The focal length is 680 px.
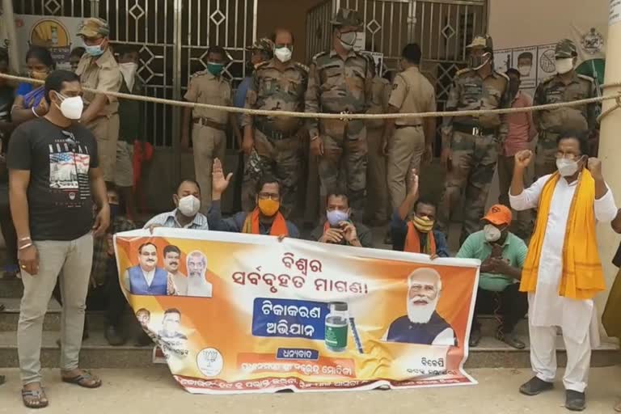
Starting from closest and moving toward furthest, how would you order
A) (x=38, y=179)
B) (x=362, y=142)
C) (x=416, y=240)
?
1. (x=38, y=179)
2. (x=416, y=240)
3. (x=362, y=142)

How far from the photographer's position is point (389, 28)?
306 inches

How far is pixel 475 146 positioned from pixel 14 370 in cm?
396

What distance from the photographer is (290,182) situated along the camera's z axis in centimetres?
579

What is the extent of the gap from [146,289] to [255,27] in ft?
13.8

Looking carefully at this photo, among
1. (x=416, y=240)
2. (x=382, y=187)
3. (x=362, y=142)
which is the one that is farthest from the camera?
(x=382, y=187)

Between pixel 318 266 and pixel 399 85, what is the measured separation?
2.31 meters

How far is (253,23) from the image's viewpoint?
749 cm

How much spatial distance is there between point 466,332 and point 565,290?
764mm

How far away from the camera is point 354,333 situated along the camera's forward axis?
4266 millimetres

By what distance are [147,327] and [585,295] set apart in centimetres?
257

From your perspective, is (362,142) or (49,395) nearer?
(49,395)

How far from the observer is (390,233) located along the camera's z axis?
541 centimetres

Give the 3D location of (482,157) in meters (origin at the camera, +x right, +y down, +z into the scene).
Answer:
(1.48, -0.43, 5.83)

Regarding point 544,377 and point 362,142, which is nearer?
point 544,377

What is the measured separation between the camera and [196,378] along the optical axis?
4.06m

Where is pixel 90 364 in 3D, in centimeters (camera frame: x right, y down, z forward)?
(-139, 99, 427)

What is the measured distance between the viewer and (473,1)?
7789 mm

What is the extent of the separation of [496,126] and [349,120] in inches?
51.0

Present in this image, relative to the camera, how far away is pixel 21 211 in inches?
139

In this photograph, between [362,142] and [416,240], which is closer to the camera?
[416,240]

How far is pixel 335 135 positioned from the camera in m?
5.65

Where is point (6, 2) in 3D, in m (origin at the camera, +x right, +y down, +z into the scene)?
(-2.53, -1.70, 5.62)
